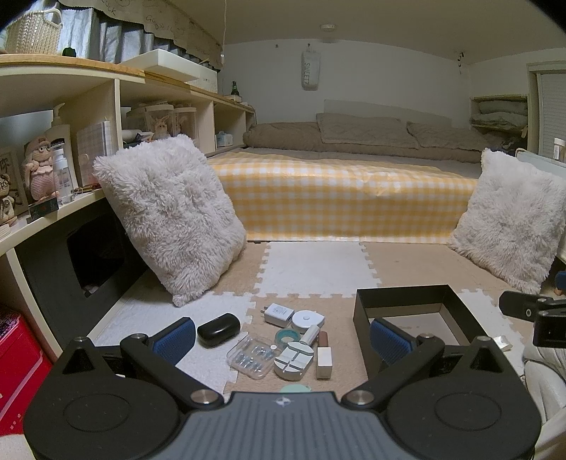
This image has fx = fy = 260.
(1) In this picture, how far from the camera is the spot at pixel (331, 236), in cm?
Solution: About 82.6 centimeters.
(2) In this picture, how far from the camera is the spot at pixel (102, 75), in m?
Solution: About 0.356 meters.
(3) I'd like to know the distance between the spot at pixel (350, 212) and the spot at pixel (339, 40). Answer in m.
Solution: About 1.847 meters.
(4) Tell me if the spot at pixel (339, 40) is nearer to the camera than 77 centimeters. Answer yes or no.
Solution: No.
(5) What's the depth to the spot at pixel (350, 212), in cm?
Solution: About 76.2 centimeters.
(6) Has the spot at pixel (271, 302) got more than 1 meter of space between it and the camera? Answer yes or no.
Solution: No.
